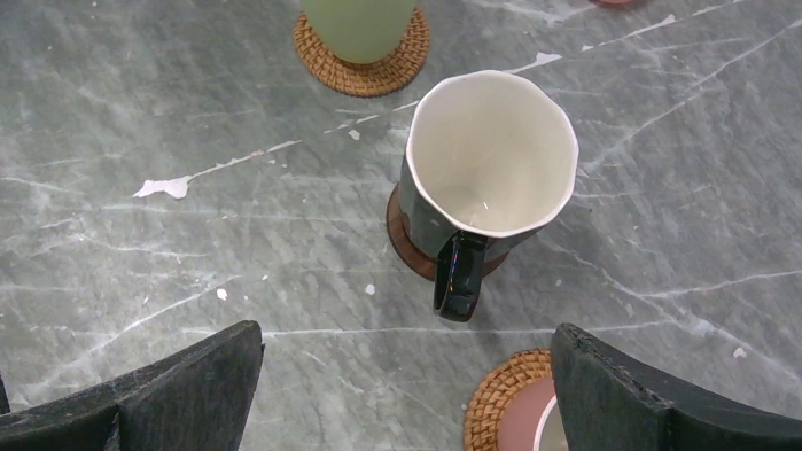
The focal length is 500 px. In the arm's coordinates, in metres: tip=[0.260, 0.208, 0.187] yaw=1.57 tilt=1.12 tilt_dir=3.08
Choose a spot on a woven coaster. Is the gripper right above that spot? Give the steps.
Woven coaster: pixel (524, 367)
Going straight down, the gripper lands at: (383, 369)
Gap right in the image ≈ 0.093 m
Gap up in the image ≈ 0.002 m
Image right, in the arm's axes = (cos(yaw), sin(yaw)) = (cos(1.57), sin(1.57)) = (0.001, 1.000)
Image up, in the arm's axes = (-sin(yaw), cos(yaw)) = (-1.000, 0.001)
Move = gap right · image right + gap up · image up = 0.093 · (0.001, 1.000) + 0.002 · (-1.000, 0.001) = (-0.002, 0.093) m
Goal = tip + move = (0.260, 0.208) + (-0.002, 0.093) = (0.258, 0.301) m
Length of the move = √((-0.002)² + 0.093²) = 0.093 m
Lined up (within 0.02 m)? 0.093 ≥ 0.02, so no
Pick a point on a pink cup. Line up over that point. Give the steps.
Pink cup: pixel (531, 444)
Going straight down, the gripper lands at: (383, 369)
Gap right in the image ≈ 0.062 m
Gap up in the image ≈ -0.037 m
Image right, in the arm's axes = (cos(yaw), sin(yaw)) = (cos(1.57), sin(1.57)) = (0.001, 1.000)
Image up, in the arm's axes = (-sin(yaw), cos(yaw)) = (-1.000, 0.001)
Move = gap right · image right + gap up · image up = 0.062 · (0.001, 1.000) + (-0.037) · (-1.000, 0.001) = (0.037, 0.062) m
Goal = tip + move = (0.260, 0.208) + (0.037, 0.062) = (0.297, 0.270) m
Length of the move = √(0.037² + 0.062²) = 0.072 m
Lined up already (within 0.02 m)? 0.072 ≥ 0.02, so no
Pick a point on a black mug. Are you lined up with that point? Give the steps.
Black mug: pixel (484, 189)
Going straight down, the gripper lands at: (383, 369)
Gap right in the image ≈ 0.064 m
Gap up in the image ≈ 0.118 m
Image right, in the arm's axes = (cos(yaw), sin(yaw)) = (cos(1.57), sin(1.57)) = (0.001, 1.000)
Image up, in the arm's axes = (-sin(yaw), cos(yaw)) = (-1.000, 0.001)
Move = gap right · image right + gap up · image up = 0.064 · (0.001, 1.000) + 0.118 · (-1.000, 0.001) = (-0.118, 0.064) m
Goal = tip + move = (0.260, 0.208) + (-0.118, 0.064) = (0.142, 0.272) m
Length of the move = √((-0.118)² + 0.064²) = 0.134 m
Lined up (within 0.02 m)? 0.134 ≥ 0.02, so no
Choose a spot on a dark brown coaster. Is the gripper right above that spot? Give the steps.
Dark brown coaster: pixel (392, 224)
Going straight down, the gripper lands at: (383, 369)
Gap right in the image ≈ 0.004 m
Gap up in the image ≈ 0.097 m
Image right, in the arm's axes = (cos(yaw), sin(yaw)) = (cos(1.57), sin(1.57)) = (0.001, 1.000)
Image up, in the arm's axes = (-sin(yaw), cos(yaw)) = (-1.000, 0.001)
Move = gap right · image right + gap up · image up = 0.004 · (0.001, 1.000) + 0.097 · (-1.000, 0.001) = (-0.097, 0.004) m
Goal = tip + move = (0.260, 0.208) + (-0.097, 0.004) = (0.163, 0.212) m
Length of the move = √((-0.097)² + 0.004²) = 0.097 m
Lined up (within 0.02 m)? 0.097 ≥ 0.02, so no
